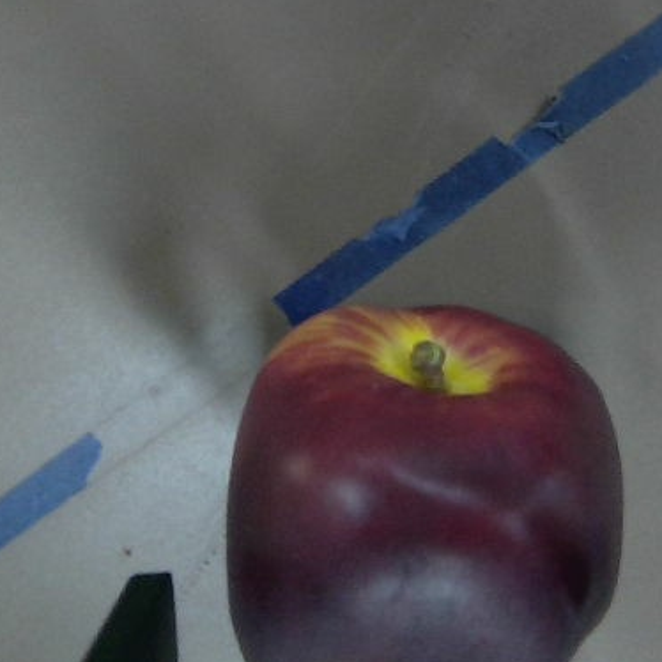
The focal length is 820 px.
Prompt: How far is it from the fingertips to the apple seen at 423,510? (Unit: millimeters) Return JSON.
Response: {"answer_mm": 40}

